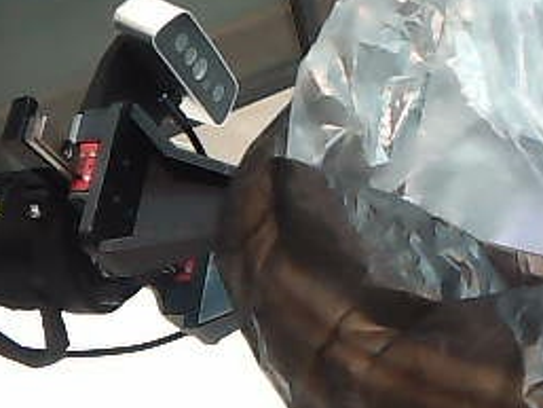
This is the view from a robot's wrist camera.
Query: Identify the one closer to the camera: the spot at pixel (106, 85) or the spot at pixel (364, 34).
Result: The spot at pixel (364, 34)
Query: Identify the one closer to the camera: the spot at pixel (315, 214) or the spot at pixel (125, 290).
Result: The spot at pixel (315, 214)
Query: Identify the one closer to the camera: the spot at pixel (41, 208) or the spot at pixel (533, 223).
Result: The spot at pixel (533, 223)
Query: Let me know the depth of the spot at pixel (487, 280). I need it in centimetres. Don't use digits.
Result: Nineteen centimetres
Query: In the actual world, the spot at pixel (487, 280) is how far from the spot at pixel (41, 208)? I need it in centimetres. Don't use digits.
Result: Twenty-three centimetres
Query: how far apart the spot at pixel (125, 290) and the spot at pixel (315, 214)
I need it in centimetres. Don't use digits.
Result: Twenty centimetres
Query: What's the 3D distance the spot at pixel (106, 85) to the spot at pixel (364, 34)? I need it in centimetres. Don't use digits.
Result: Twenty centimetres
